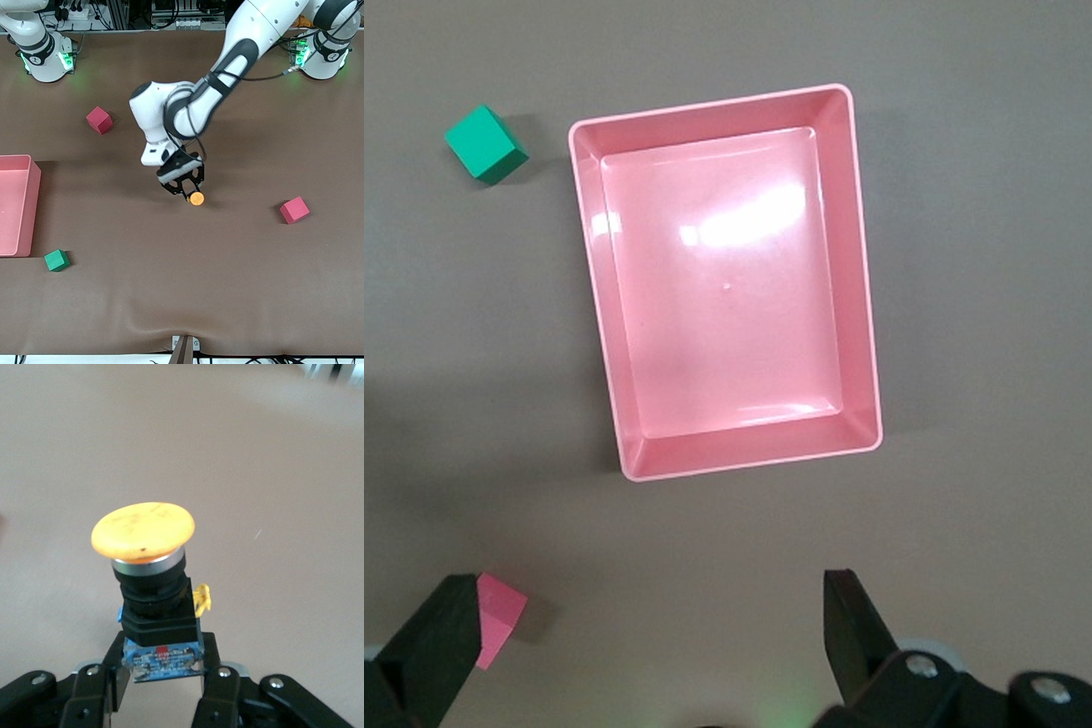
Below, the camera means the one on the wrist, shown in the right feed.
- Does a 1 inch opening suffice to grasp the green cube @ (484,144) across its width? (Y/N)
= N
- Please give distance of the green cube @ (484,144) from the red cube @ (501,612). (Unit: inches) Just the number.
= 19.1
